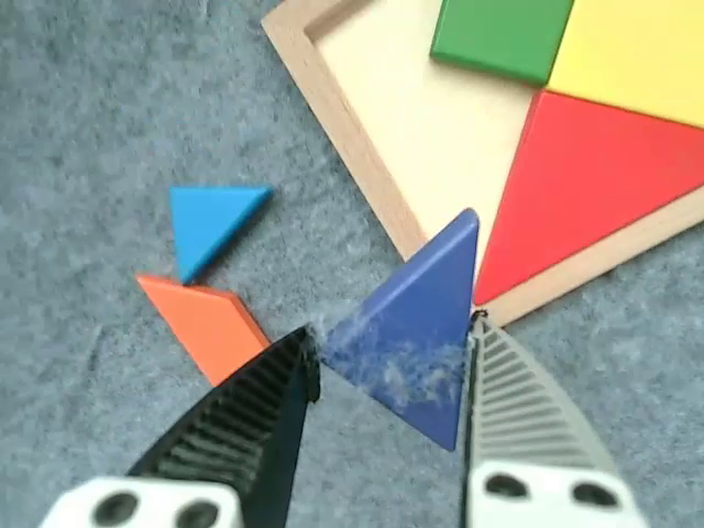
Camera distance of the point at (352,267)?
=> 6.9 inches.
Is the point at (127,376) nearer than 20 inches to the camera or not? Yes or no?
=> Yes.
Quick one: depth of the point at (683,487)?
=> 7.3 inches.
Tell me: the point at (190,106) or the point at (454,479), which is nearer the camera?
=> The point at (190,106).
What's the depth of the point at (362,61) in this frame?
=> 6.1 inches.
